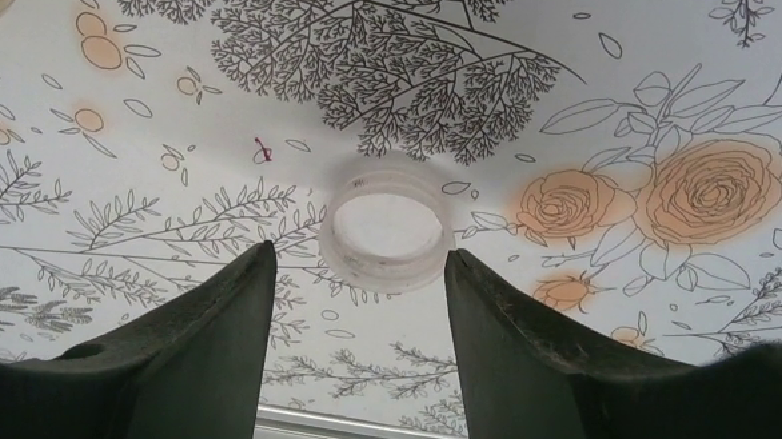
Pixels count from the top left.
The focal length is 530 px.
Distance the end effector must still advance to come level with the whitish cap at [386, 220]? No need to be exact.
Counting only the direction the gripper points, the whitish cap at [386, 220] is ahead of the jaw tips by 2 cm.
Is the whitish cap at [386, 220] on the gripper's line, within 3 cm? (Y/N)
Y
